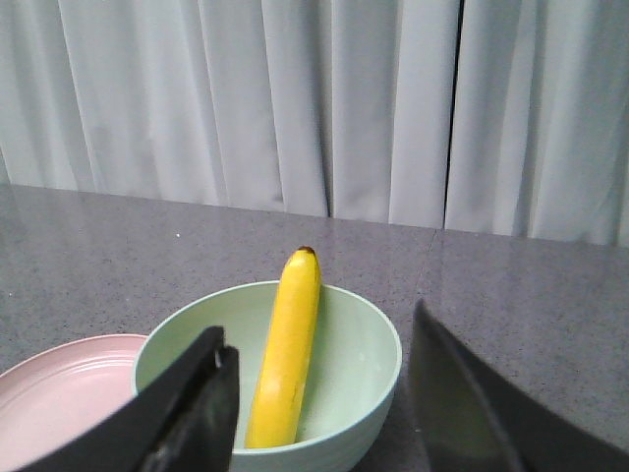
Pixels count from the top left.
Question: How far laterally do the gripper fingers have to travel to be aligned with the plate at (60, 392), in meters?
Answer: left by 0.245m

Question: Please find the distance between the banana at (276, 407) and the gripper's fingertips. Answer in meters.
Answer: around 0.274m

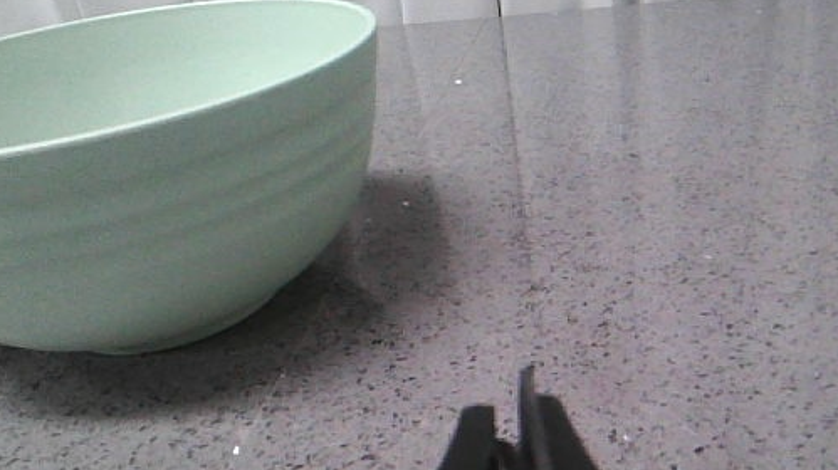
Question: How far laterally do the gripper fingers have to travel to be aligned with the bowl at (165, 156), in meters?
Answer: left by 0.094m

